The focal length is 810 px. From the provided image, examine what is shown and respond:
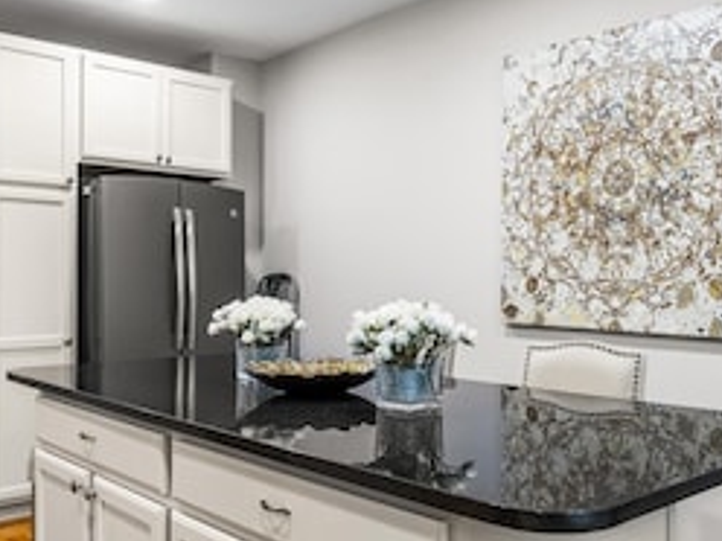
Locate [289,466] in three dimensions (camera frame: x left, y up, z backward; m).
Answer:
(0.12, -0.34, -1.42)

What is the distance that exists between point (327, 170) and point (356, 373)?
2.68m

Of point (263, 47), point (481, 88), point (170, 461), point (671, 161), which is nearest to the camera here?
point (170, 461)

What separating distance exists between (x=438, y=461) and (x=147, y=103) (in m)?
3.44

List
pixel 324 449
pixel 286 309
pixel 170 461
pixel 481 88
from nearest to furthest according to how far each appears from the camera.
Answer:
pixel 324 449
pixel 170 461
pixel 286 309
pixel 481 88

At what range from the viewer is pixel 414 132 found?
3.98 meters

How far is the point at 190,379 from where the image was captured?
2.33 metres

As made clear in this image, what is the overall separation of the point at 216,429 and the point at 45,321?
271cm

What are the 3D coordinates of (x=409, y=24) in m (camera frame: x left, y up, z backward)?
(-0.26, 1.22, -4.04)

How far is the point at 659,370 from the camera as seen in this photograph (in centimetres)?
287

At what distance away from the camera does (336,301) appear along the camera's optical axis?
14.7 ft

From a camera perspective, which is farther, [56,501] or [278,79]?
[278,79]

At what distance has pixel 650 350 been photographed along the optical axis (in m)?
2.89

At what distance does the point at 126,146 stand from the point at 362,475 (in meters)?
3.36

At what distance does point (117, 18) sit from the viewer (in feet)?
14.2

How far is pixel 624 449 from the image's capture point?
139 centimetres

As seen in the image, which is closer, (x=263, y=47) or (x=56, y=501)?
(x=56, y=501)

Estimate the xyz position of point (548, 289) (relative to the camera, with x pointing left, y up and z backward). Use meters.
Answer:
(-0.77, -0.08, -3.23)

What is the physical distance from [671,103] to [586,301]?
0.79 m

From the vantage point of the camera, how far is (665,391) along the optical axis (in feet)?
9.32

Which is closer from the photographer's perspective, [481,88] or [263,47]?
[481,88]

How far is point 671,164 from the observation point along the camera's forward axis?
9.18 ft

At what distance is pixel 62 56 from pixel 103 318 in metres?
1.27
